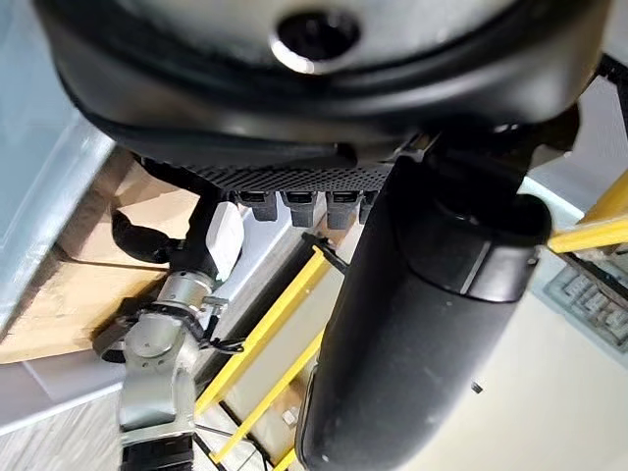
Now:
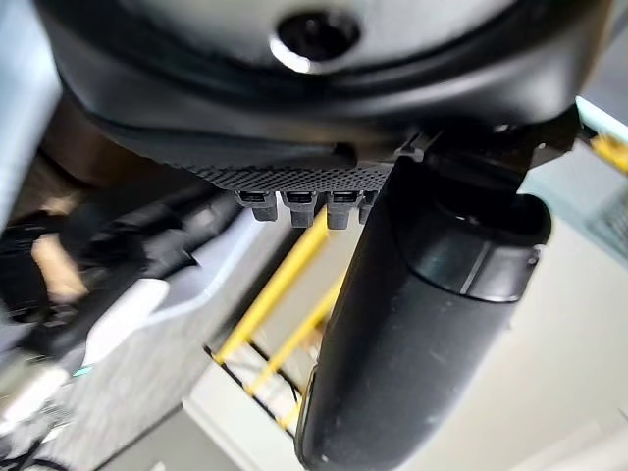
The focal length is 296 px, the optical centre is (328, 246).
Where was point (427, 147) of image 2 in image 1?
on the gripper
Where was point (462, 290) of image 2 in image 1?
on the gripper
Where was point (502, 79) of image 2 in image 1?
on the gripper
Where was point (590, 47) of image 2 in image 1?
on the gripper
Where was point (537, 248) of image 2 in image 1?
on the gripper
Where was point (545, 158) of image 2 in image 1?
on the gripper
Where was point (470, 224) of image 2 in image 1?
on the gripper
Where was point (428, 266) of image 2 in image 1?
on the gripper
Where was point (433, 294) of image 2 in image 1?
on the gripper
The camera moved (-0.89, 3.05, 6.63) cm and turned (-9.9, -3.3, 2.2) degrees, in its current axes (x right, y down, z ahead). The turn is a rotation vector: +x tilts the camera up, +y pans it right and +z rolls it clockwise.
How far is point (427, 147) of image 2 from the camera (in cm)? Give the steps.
In image 1: it moves with the camera, so can't triangulate
Depth ≈ 5.6 cm
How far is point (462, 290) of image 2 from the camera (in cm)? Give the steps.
In image 1: it moves with the camera, so can't triangulate
Depth ≈ 6.0 cm
